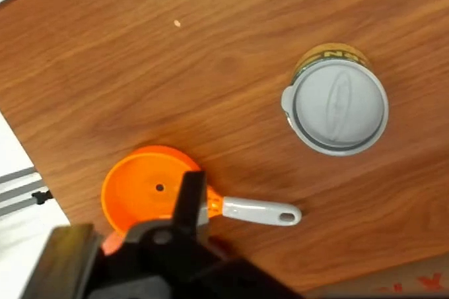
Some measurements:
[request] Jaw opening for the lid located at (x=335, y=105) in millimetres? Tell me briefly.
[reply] Close to 63 millimeters.
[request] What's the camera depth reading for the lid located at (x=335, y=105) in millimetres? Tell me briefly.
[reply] 318 millimeters or so.
